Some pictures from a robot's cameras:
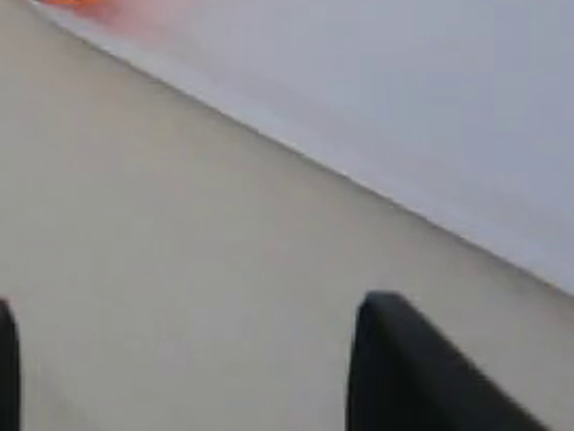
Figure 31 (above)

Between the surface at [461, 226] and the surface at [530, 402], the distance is 5.1 centimeters.
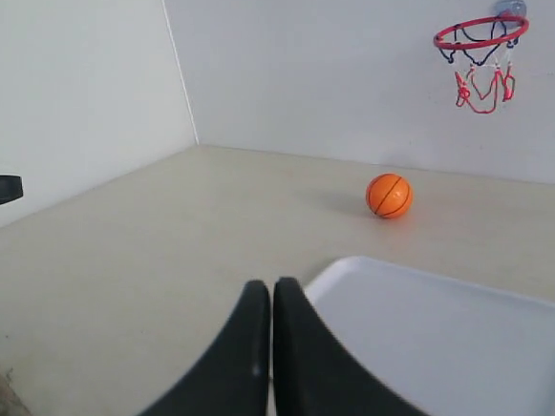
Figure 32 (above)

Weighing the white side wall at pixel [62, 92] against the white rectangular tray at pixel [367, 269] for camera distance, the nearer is the white rectangular tray.
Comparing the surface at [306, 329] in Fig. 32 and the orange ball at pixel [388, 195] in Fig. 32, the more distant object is the orange ball at pixel [388, 195] in Fig. 32.
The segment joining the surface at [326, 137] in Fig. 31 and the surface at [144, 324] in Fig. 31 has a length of 8.2 centimeters.
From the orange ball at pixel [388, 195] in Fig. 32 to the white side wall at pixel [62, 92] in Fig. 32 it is 69.1 centimeters.
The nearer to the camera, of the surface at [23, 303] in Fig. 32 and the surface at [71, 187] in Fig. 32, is the surface at [23, 303] in Fig. 32.
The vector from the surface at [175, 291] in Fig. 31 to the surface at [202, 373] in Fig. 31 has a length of 2.7 centimeters.
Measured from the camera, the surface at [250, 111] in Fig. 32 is 101.6 centimeters away.
